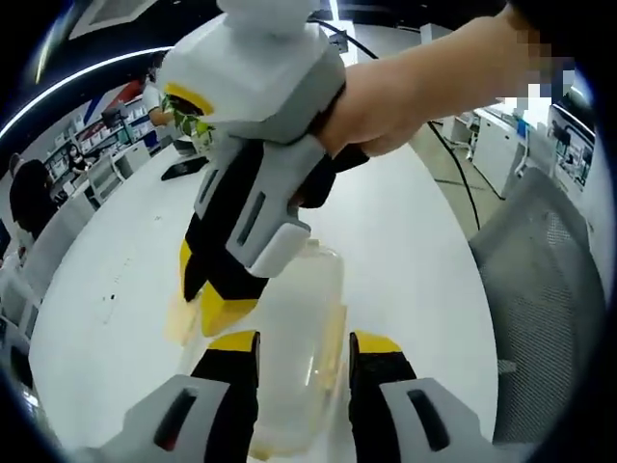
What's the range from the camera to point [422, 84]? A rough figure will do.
Approximately 7 cm.
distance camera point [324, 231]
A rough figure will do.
Approximately 29 cm.
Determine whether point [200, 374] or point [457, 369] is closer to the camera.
Point [200, 374].
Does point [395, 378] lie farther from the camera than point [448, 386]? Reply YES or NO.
NO.
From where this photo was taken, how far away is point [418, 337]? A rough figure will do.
Approximately 17 cm.
